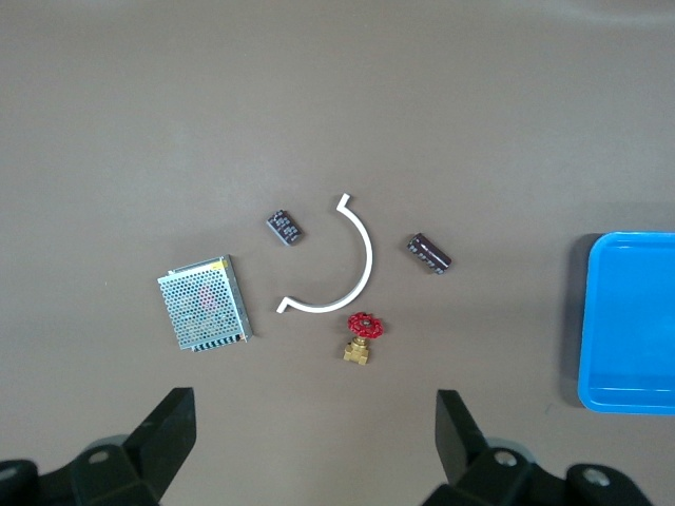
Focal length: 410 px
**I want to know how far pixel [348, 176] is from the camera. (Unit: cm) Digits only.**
59.7

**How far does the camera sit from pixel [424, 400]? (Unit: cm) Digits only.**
63.3

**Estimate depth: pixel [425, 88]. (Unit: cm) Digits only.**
57.9

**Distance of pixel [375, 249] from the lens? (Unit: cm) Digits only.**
60.8

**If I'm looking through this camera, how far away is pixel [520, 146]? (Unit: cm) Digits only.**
58.3

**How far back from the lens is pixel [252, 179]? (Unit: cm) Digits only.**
60.3

